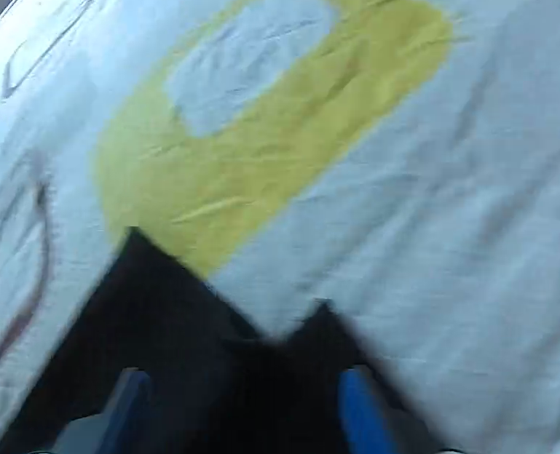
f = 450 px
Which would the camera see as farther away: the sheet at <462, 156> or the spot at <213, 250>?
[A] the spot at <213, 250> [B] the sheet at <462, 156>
[A]
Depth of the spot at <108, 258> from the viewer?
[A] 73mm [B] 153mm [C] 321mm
[C]
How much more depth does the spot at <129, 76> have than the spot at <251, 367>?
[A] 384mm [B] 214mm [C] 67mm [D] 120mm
[B]
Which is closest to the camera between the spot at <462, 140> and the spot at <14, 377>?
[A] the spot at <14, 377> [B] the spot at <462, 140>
[B]
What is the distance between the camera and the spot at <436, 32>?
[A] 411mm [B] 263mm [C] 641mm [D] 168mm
[B]
